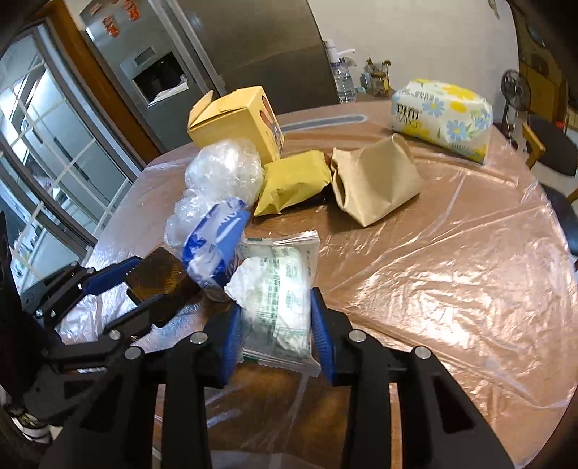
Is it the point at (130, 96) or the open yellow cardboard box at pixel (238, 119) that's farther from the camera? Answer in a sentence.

It's the point at (130, 96).

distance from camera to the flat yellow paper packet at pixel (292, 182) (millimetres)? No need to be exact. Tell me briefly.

183 mm or so.

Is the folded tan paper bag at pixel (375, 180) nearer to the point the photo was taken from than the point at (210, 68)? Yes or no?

Yes.

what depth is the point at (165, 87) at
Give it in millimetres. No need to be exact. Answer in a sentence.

That's 723 mm.

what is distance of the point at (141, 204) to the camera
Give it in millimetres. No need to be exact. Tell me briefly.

333 mm.

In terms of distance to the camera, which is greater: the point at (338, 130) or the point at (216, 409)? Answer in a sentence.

The more distant is the point at (338, 130).

